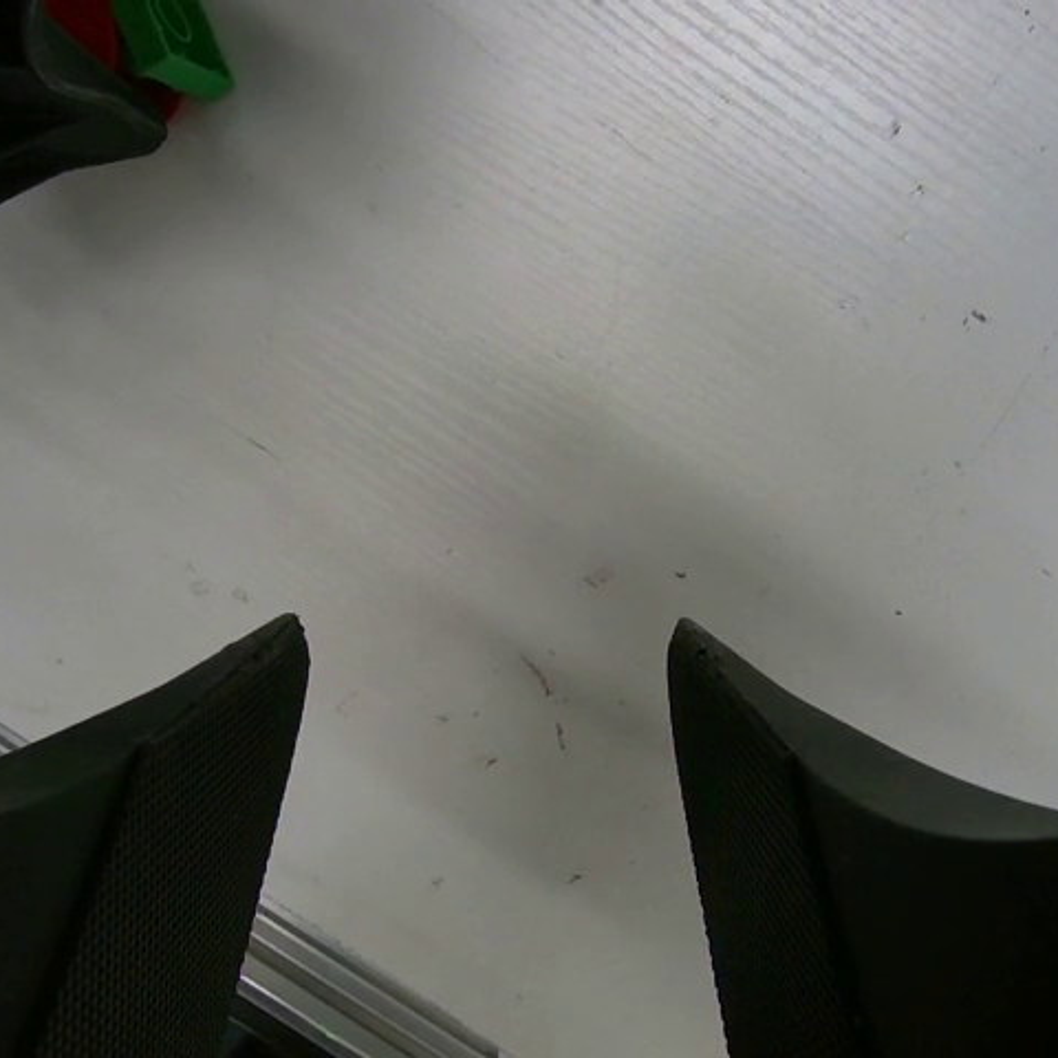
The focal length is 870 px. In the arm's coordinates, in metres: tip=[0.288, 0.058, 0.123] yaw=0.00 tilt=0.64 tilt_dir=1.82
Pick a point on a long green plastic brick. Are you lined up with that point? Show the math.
Long green plastic brick: pixel (170, 38)
Going straight down, the gripper lands at: (572, 497)
Error right in the image ≈ -0.100 m
Error up in the image ≈ 0.120 m
Image right, in the arm's axes = (cos(yaw), sin(yaw)) = (cos(0.00), sin(0.00)) = (1.000, 0.000)
Image up, in the arm's axes = (-sin(yaw), cos(yaw)) = (0.000, 1.000)
Move = error right × image right + error up × image up = -0.100 × (1.000, 0.000) + 0.120 × (0.000, 1.000) = (-0.100, 0.120) m
New position = tip + move = (0.288, 0.058) + (-0.100, 0.120) = (0.188, 0.178) m
Distance to move = √((-0.100)² + 0.120²) = 0.156 m
Lined up (within 0.02 m)? 0.156 ≥ 0.02, so no
